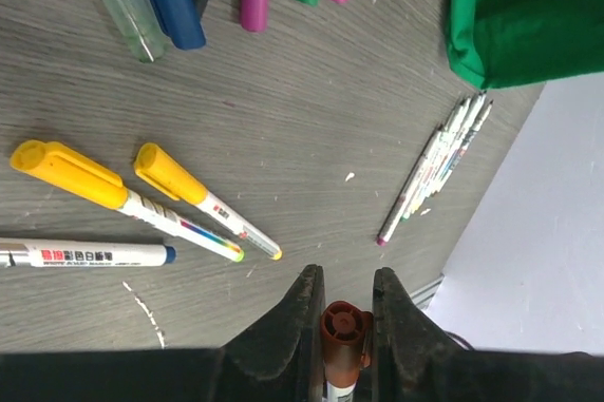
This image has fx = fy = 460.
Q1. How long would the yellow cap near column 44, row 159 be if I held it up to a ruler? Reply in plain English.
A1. Taking its longest dimension, the yellow cap near column 44, row 159 measures about 40 mm.

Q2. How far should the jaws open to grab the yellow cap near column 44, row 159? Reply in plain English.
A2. Edge to edge, the yellow cap near column 44, row 159 spans 14 mm.

